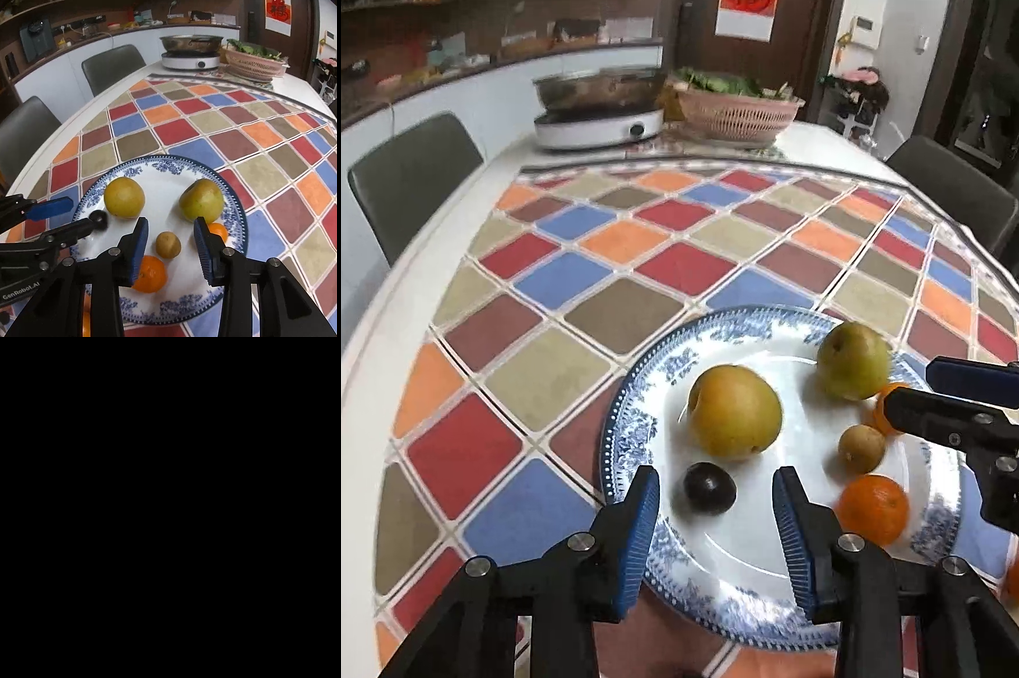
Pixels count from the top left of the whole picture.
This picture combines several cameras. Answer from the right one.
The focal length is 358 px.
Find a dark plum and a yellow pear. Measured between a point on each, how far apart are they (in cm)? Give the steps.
Dark plum: pixel (710, 488), depth ≈ 16.2 cm
Yellow pear: pixel (735, 410), depth ≈ 16.3 cm
Gap across the image ≈ 3.8 cm
Depth gap = 16.3 - 16.2 = 0.1 cm
Total distance = √(gap across the image² + depth gap²) = √(3.8² + 0.1²) = 3.8 cm
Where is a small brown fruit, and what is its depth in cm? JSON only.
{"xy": [860, 448], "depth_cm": 18.0}
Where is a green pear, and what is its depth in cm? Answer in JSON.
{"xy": [853, 359], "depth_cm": 19.5}
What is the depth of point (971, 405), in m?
0.106
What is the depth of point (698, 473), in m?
0.164
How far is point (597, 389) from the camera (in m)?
0.213
